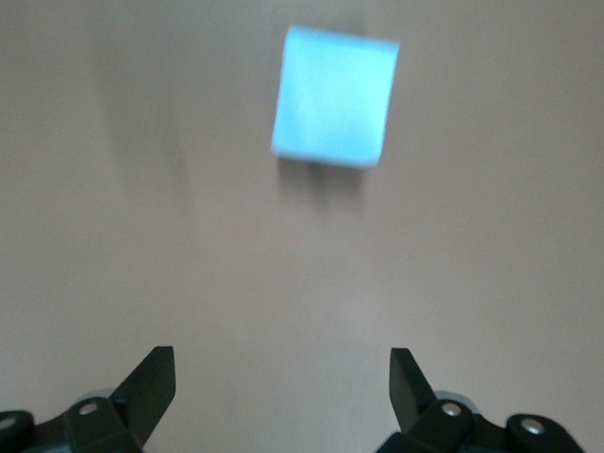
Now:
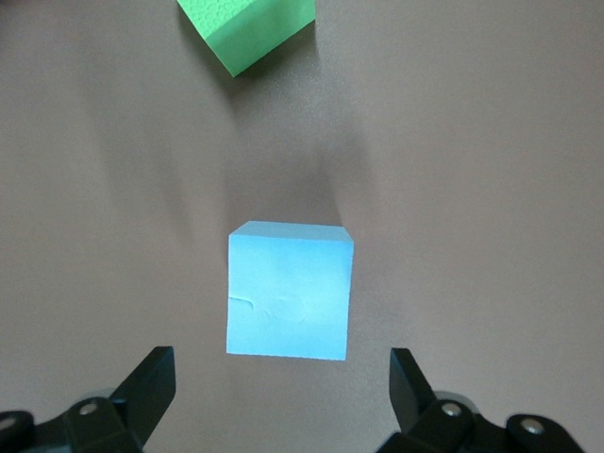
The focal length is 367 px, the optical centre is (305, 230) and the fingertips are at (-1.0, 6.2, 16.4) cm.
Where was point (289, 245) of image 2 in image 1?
[341, 43]
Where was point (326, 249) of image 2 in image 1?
[373, 49]
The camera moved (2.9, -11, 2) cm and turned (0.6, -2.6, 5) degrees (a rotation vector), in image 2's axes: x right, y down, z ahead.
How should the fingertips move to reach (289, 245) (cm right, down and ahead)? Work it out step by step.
Match in image 1: (341, 43)
Lens distortion: small
Without the rotation = (341, 43) rotated by (-0.6, 2.6, -5) degrees = (341, 44)
Disparity in y = 44 - 245 = -201 px
Pixels from centre = 44 - 230 = -186 px
Depth = (focal length * move down - pixels from centre * move ahead) / disparity = (367 * (-11) - (-186) * 2) / (-201) = (-4037 - (-372)) / (-201) = -3665 / (-201) = 18.2 cm
Right of the camera = (x - centre x) * depth / focal length = (289 - 305) * 18.2 / 367 = -0.8 cm
Down from the camera = (y - centre y) * depth / focal length = (245 - 230) * 18.2 / 367 = 0.7 cm
Offset = (right, down, depth) - fingertips = (-0.8, 0.7, 18.2) - (-1.0, 6.2, 16.4) = (0.2, -5.5, 1.8) cm
Would the fingertips close on that exact spot? no
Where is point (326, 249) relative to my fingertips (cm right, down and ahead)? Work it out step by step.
Match in image 1: (373, 49)
Lens distortion: small
Without the rotation = (373, 49) rotated by (-0.6, 2.6, -5) degrees = (374, 46)
Disparity in y = 46 - 249 = -203 px
Pixels from centre = 46 - 230 = -184 px
Depth = (focal length * move down - pixels from centre * move ahead) / disparity = (367 * (-11) - (-184) * 2) / (-203) = (-4037 - (-368)) / (-203) = -3669 / (-203) = 18.1 cm
Right of the camera = (x - centre x) * depth / focal length = (326 - 305) * 18.1 / 367 = 1.0 cm
Down from the camera = (y - centre y) * depth / focal length = (249 - 230) * 18.1 / 367 = 0.9 cm
Offset = (right, down, depth) - fingertips = (1.0, 0.9, 18.1) - (-1.0, 6.2, 16.4) = (2.0, -5.3, 1.7) cm
Would the fingertips close on that exact spot? no
